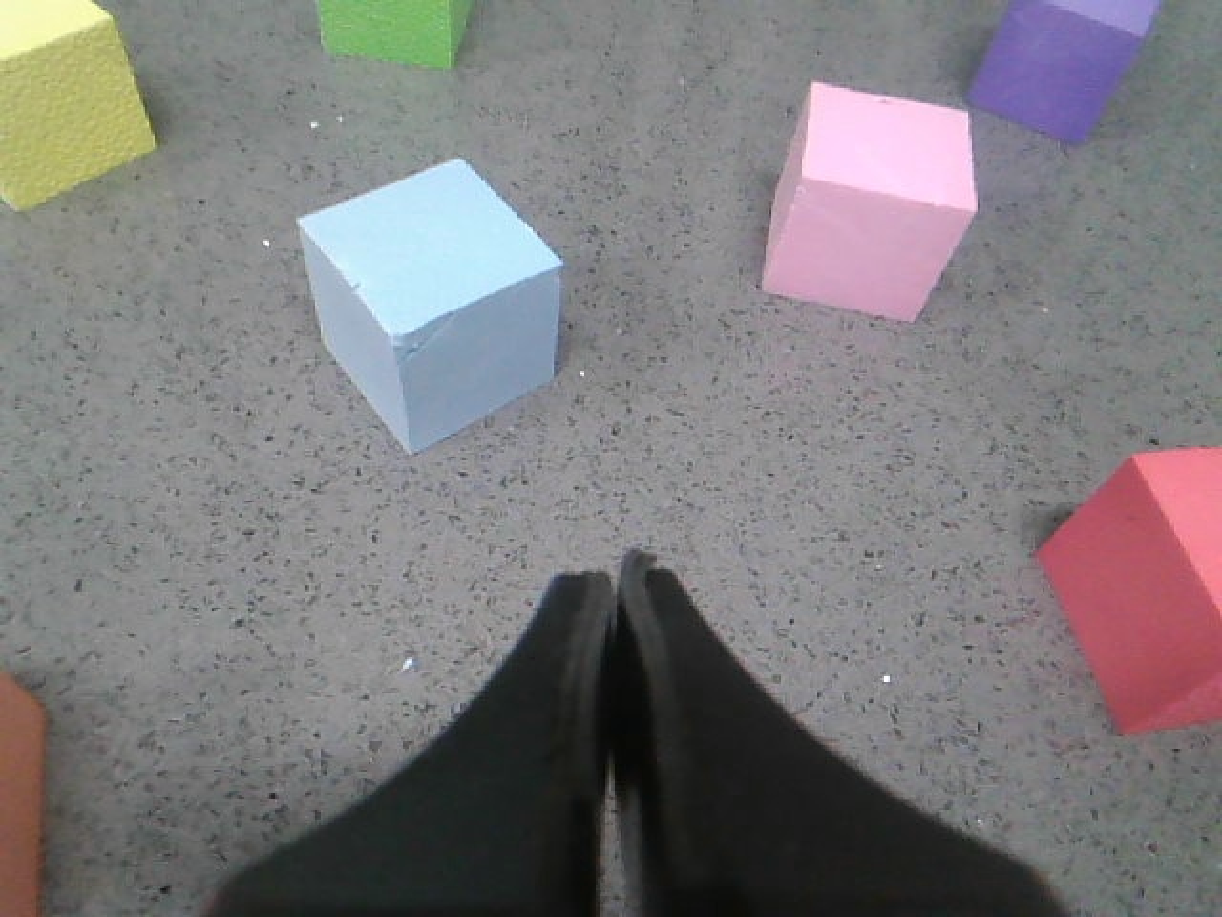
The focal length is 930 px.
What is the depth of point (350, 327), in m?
0.297
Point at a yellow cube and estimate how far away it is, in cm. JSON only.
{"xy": [73, 123], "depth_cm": 35.7}
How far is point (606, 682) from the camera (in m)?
0.108
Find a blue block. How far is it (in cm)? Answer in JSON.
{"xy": [434, 285], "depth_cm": 28.0}
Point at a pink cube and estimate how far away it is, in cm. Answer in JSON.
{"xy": [875, 190], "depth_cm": 33.0}
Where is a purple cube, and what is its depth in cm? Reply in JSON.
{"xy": [1058, 58], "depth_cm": 43.6}
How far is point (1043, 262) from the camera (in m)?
0.406
